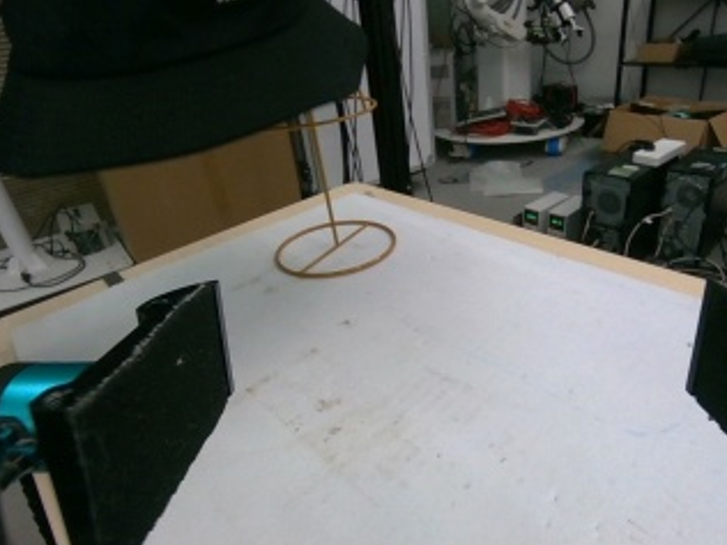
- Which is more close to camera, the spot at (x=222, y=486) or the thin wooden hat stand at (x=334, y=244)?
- Pretty sure it's the spot at (x=222, y=486).
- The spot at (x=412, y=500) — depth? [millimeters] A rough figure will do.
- Estimated at 322 millimetres.
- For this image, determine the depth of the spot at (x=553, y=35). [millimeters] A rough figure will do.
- Around 3044 millimetres.
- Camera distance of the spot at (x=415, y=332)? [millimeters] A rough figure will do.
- 483 millimetres or so.
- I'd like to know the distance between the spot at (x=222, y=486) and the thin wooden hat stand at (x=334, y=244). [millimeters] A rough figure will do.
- Estimated: 376 millimetres.
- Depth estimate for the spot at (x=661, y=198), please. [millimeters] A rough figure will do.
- Looks like 1635 millimetres.
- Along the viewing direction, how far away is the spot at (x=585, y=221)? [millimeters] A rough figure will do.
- I'd say 1687 millimetres.
